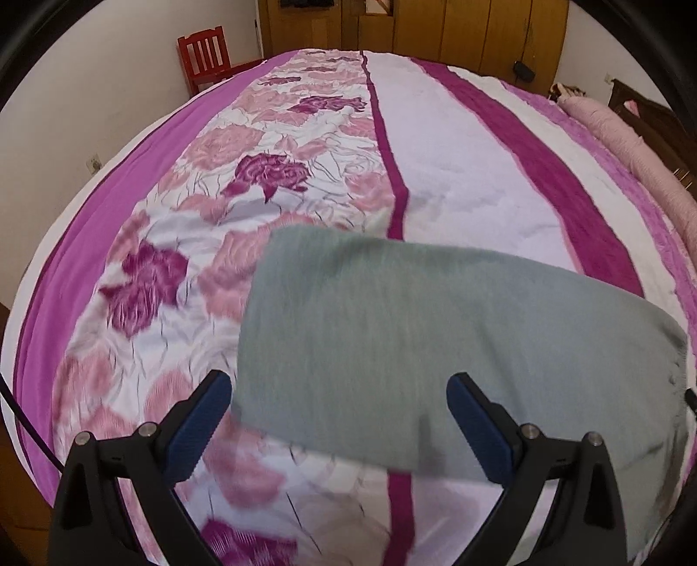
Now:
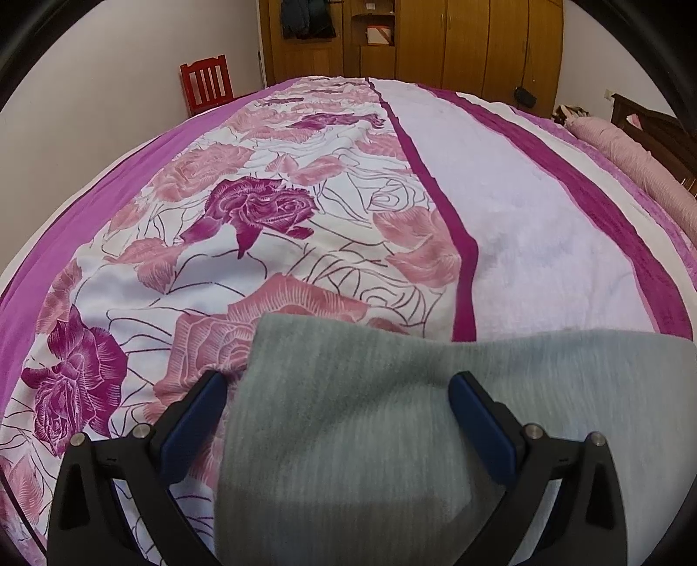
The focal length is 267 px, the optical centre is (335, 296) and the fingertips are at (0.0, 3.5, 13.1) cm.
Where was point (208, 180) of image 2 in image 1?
[233, 155]
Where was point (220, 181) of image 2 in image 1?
[243, 156]
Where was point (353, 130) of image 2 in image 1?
[338, 117]
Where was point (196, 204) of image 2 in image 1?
[227, 172]
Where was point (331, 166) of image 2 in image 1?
[320, 147]
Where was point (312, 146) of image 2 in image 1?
[307, 129]
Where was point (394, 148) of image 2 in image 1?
[369, 129]
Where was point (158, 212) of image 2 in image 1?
[201, 178]
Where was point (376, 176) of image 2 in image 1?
[350, 153]
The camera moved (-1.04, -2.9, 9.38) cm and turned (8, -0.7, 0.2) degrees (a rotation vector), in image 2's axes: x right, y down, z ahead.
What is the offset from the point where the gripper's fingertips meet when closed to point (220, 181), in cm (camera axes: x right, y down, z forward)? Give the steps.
Same point in image 1: (243, 156)
Lens distortion: too large to triangulate
Depth by eye ≈ 18.1 cm
Right of the camera ≈ -9.0 cm
Down from the camera ≈ -9.0 cm
Offset = (right, down, depth) − fingertips = (-9.0, -9.0, 18.1) − (0.0, 3.5, 13.1) = (-9.0, -12.5, 5.0) cm
Between the fingers? no
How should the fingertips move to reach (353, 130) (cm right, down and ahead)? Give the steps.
Same point in image 1: (338, 117)
Lens distortion: too large to triangulate
Depth by eye ≈ 24.6 cm
Right of the camera ≈ 1.9 cm
Down from the camera ≈ -17.9 cm
Offset = (right, down, depth) − fingertips = (1.9, -17.9, 24.6) − (0.0, 3.5, 13.1) = (1.9, -21.4, 11.5) cm
Between the fingers? no
